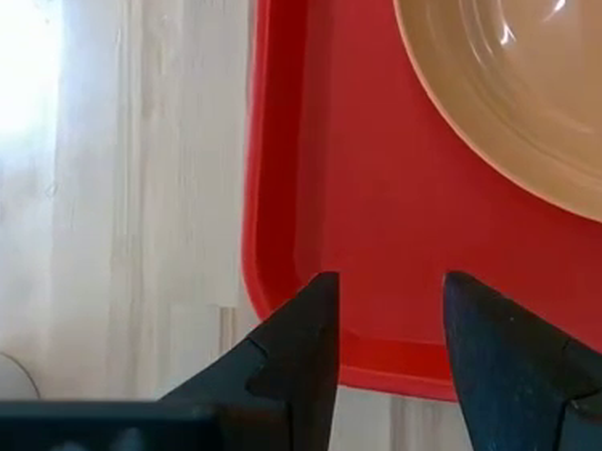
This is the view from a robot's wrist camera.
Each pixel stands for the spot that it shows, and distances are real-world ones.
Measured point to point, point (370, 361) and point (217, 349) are 96 millimeters apart.
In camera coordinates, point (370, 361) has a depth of 259 millimeters.
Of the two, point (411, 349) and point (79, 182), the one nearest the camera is point (411, 349).
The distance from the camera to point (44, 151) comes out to 356 millimeters.
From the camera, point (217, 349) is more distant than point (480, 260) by 55 millimeters.
